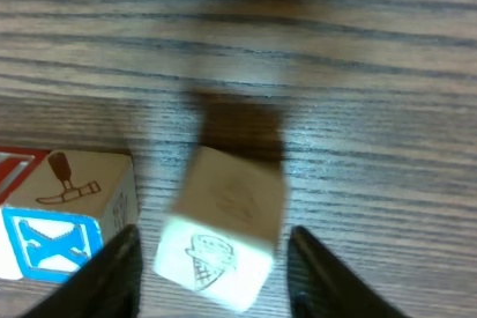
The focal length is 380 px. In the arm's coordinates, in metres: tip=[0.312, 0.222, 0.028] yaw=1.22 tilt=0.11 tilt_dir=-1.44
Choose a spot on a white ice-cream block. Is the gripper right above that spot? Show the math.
White ice-cream block: pixel (220, 238)
Going straight down, the gripper lands at: (212, 244)
Gap right in the picture ~ 0.002 m
Gap up in the picture ~ 0.003 m
Picture right, in the arm's axes = (cos(yaw), sin(yaw)) = (cos(1.22), sin(1.22)) = (0.344, 0.939)
Picture up, in the arm's axes = (-sin(yaw), cos(yaw)) = (-0.939, 0.344)
Move = gap right * picture right + gap up * picture up = 0.002 * (0.344, 0.939) + 0.003 * (-0.939, 0.344) = (-0.002, 0.003) m
Target = tip + move = (0.312, 0.222) + (-0.002, 0.003) = (0.310, 0.225) m
Distance to move = sqrt((-0.002)**2 + 0.003**2) = 0.004 m
Lined up (within 0.02 m)? 0.004 < 0.02, so yes
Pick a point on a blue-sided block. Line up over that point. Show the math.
Blue-sided block: pixel (56, 237)
Going straight down, the gripper lands at: (212, 244)
Gap right in the picture ~ -0.046 m
Gap up in the picture ~ -0.008 m
Picture right, in the arm's axes = (cos(yaw), sin(yaw)) = (cos(1.22), sin(1.22)) = (0.344, 0.939)
Picture up, in the arm's axes = (-sin(yaw), cos(yaw)) = (-0.939, 0.344)
Move = gap right * picture right + gap up * picture up = -0.046 * (0.344, 0.939) + (-0.008) * (-0.939, 0.344) = (-0.008, -0.046) m
Target = tip + move = (0.312, 0.222) + (-0.008, -0.046) = (0.304, 0.176) m
Distance to move = sqrt((-0.008)**2 + (-0.046)**2) = 0.047 m
Lined up already (within 0.02 m)? 0.047 >= 0.02, so no
